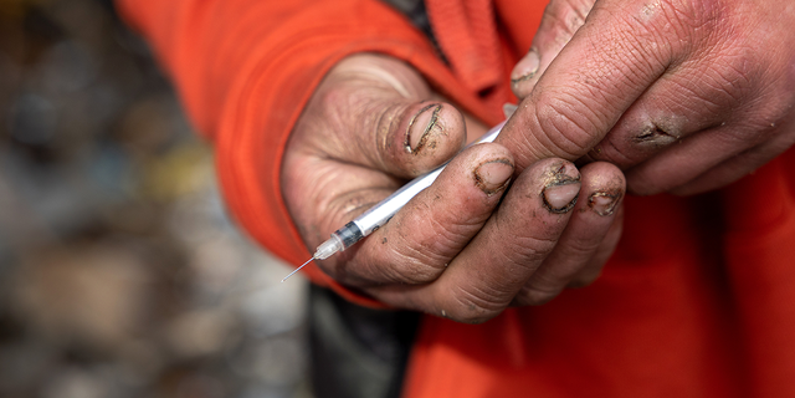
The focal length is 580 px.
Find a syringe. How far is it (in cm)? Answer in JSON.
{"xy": [381, 212], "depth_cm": 17.2}
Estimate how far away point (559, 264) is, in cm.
17.1
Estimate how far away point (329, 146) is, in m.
0.197
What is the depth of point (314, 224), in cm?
18.9
